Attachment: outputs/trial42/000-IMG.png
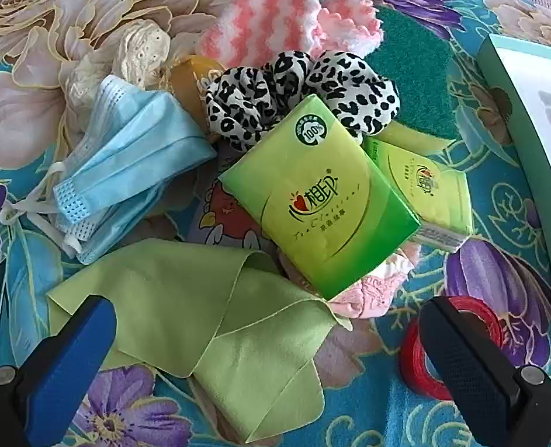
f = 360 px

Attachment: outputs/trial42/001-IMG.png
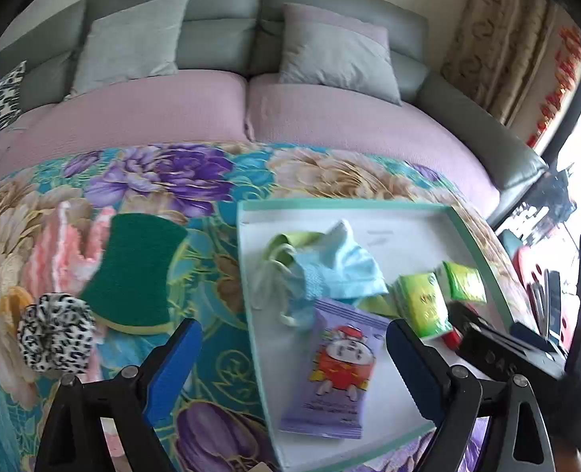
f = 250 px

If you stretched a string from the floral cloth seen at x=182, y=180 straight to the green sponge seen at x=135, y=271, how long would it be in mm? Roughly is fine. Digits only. 148
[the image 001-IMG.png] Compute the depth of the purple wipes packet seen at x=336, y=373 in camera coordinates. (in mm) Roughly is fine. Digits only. 140
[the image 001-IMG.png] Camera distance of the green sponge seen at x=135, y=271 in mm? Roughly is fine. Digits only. 154
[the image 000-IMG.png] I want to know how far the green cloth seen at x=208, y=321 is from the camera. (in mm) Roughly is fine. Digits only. 150
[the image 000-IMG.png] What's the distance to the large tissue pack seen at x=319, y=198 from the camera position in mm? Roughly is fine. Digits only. 124
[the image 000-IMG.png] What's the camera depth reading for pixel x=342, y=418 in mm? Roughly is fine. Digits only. 150
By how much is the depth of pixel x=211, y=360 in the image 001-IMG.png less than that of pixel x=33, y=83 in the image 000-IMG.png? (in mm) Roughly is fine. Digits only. 60
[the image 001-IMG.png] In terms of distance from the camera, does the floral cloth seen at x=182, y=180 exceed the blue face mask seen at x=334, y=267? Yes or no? yes
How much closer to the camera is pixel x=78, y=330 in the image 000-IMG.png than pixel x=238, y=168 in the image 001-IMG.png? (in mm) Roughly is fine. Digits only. 213
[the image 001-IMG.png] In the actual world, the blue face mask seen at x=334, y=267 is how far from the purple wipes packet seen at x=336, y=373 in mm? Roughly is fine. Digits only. 78
